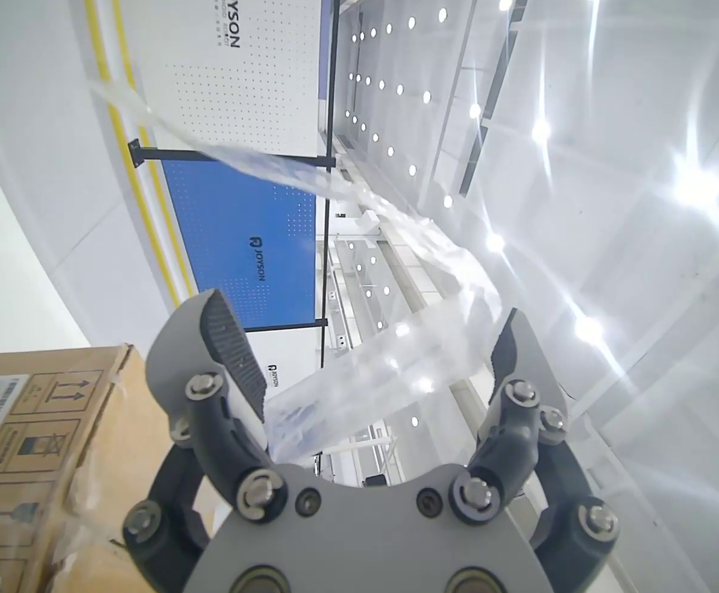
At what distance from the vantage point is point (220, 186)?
1.865 m

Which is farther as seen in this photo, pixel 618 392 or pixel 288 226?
pixel 618 392

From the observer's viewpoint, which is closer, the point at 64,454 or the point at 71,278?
the point at 64,454

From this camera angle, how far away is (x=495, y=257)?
18.516 feet

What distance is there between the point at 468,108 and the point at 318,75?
5249mm

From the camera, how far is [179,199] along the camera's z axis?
73.49 inches

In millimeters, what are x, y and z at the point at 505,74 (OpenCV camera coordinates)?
(2444, -3744, 4593)

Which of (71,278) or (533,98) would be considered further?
(533,98)

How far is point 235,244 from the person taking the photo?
2099 millimetres

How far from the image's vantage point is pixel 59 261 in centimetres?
109.9

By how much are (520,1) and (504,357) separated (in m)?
6.392

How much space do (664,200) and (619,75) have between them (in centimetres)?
160.9

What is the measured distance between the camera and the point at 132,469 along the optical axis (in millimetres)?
203

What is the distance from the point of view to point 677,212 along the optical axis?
2.855 meters

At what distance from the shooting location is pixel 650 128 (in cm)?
289.4

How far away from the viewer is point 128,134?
1.568 m

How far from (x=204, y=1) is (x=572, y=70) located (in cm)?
454.3

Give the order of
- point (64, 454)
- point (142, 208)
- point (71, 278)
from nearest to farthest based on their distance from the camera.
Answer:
point (64, 454)
point (71, 278)
point (142, 208)

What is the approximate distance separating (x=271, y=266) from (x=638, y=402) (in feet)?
15.921

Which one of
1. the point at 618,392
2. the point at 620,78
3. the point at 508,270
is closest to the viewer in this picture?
the point at 620,78

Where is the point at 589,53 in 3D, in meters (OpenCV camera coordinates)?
(2.914, -3.103, 3.266)

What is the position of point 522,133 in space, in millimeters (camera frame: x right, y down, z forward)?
(2693, -2707, 4584)

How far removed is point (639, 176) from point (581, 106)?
1.262 meters
